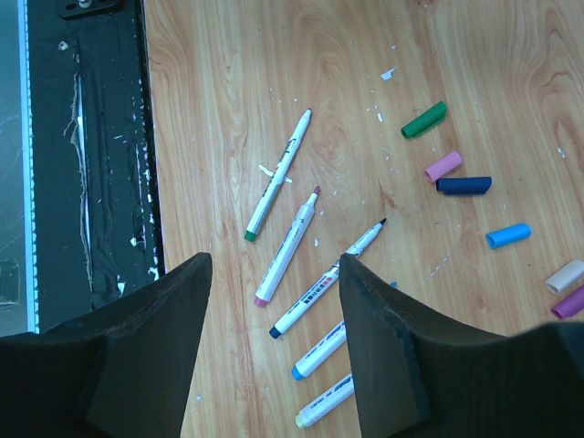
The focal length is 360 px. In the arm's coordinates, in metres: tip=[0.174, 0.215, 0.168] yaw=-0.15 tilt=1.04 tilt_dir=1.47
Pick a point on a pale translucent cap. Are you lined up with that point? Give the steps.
Pale translucent cap: at (572, 271)
Spot straight below the gripper: (297, 271)
Gap right in the picture ≈ 0.214 m
Gap up in the picture ≈ -0.001 m
Picture right, in the arm's axes = (cos(yaw), sin(yaw)) = (cos(-0.15), sin(-0.15)) = (0.989, -0.149)
Picture up, in the arm's axes = (-sin(yaw), cos(yaw)) = (0.149, 0.989)
Move = gap right × picture right + gap up × picture up = 0.214 × (0.989, -0.149) + (-0.001) × (0.149, 0.989) = (0.211, -0.033) m
Goal = tip + move = (0.174, 0.215) + (0.211, -0.033) = (0.385, 0.182) m
Length of the move = √(0.211² + (-0.033)²) = 0.214 m
Lined up (within 0.02 m)? 0.214 ≥ 0.02, so no
